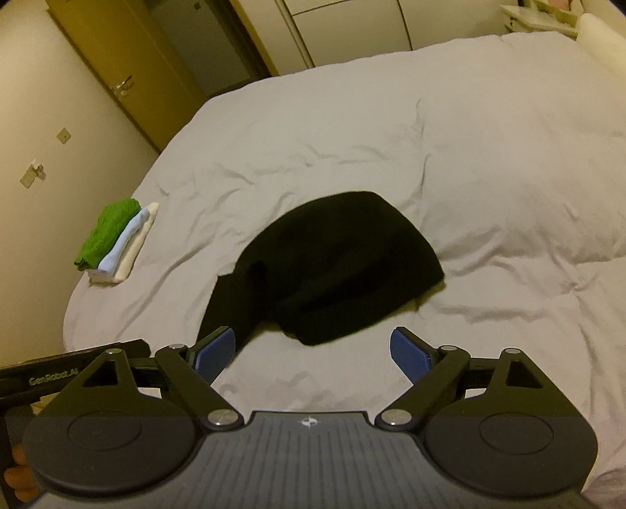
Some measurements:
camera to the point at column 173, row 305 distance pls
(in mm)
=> Around 659 millimetres.
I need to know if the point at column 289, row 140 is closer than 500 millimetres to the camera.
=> No.
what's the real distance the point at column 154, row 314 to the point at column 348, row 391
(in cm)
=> Around 54.1 centimetres.
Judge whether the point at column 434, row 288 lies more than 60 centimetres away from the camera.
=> No.
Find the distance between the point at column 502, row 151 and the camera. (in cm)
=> Around 41.9 centimetres.
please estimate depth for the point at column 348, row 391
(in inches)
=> Around 16.2 inches.
